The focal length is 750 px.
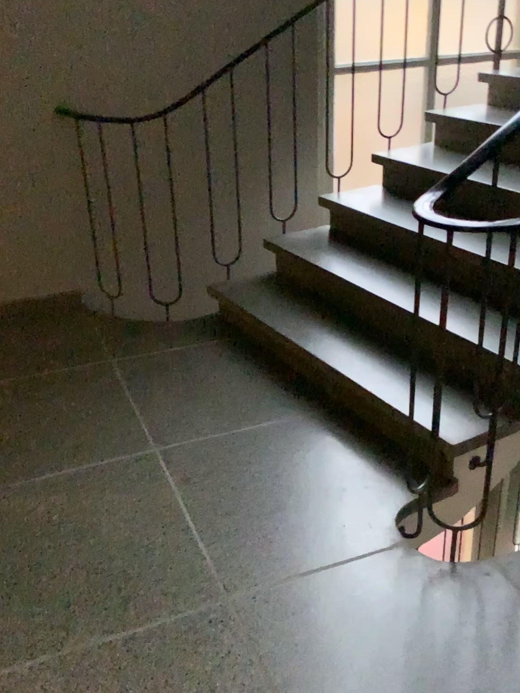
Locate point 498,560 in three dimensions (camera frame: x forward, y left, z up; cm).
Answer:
(196, -62, -56)

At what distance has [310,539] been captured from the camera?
6.79 feet

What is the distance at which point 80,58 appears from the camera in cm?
324

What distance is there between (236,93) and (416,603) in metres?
2.57

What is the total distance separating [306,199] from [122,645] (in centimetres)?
254

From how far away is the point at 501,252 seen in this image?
8.91 feet

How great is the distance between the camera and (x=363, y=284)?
291 centimetres

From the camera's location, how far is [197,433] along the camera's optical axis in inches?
101

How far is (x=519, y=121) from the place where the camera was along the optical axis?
2.16 meters

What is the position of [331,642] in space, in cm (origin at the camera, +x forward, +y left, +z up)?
(174, -17, -68)

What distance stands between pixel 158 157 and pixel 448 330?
5.99ft

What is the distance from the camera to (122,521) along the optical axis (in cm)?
216

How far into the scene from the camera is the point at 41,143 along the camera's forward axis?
332cm

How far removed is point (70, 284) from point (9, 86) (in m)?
0.93

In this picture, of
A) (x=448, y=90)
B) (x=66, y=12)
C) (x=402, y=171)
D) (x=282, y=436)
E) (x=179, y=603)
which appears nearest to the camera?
(x=179, y=603)

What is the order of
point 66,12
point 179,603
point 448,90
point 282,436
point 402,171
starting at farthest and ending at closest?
point 448,90, point 402,171, point 66,12, point 282,436, point 179,603

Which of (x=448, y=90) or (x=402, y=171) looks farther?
(x=448, y=90)

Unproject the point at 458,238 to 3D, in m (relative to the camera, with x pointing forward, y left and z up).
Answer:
(2.73, -0.73, 0.39)

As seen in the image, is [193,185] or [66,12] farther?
[193,185]

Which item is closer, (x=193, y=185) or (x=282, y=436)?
(x=282, y=436)

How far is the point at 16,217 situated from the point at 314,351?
1588 mm

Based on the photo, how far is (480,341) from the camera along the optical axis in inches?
83.6

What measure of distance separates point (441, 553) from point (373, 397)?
24.2 inches
